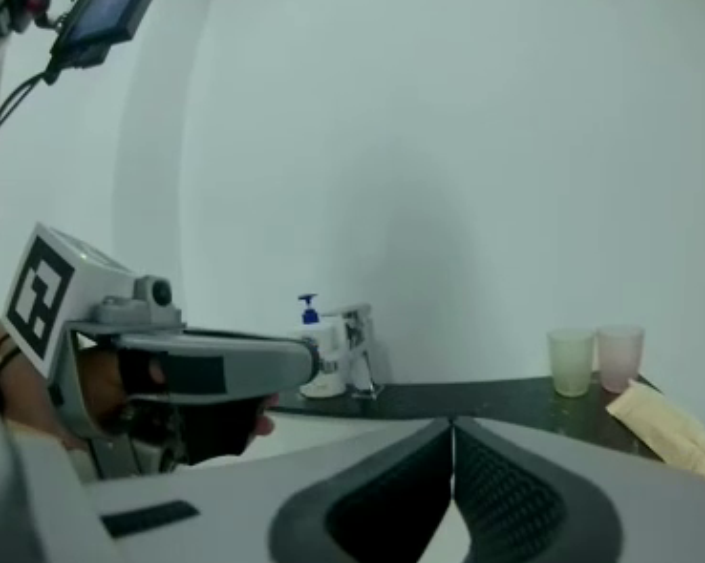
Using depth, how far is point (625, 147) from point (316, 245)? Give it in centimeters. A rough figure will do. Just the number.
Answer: 67
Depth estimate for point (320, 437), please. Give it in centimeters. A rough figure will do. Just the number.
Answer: 44
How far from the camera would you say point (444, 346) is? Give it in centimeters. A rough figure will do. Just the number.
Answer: 54
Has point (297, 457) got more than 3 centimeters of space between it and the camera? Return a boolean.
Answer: true
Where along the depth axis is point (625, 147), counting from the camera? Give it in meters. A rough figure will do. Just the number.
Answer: 0.35
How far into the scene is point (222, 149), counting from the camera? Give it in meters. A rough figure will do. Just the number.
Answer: 0.74
